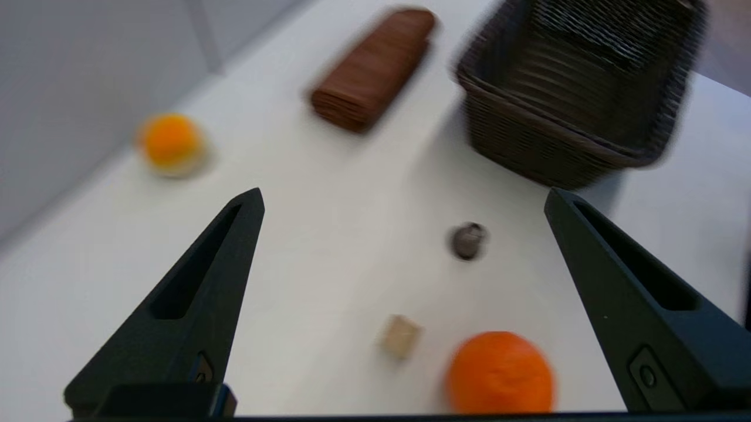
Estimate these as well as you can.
To set a sponge in the same half of the image as the orange seen at (499, 377), should the robot put it in the left or right half?
Answer: right
Which side should I shove the orange seen at (499, 377) from, right or left, so it slides out of the frame across the more distant side edge?
Answer: right
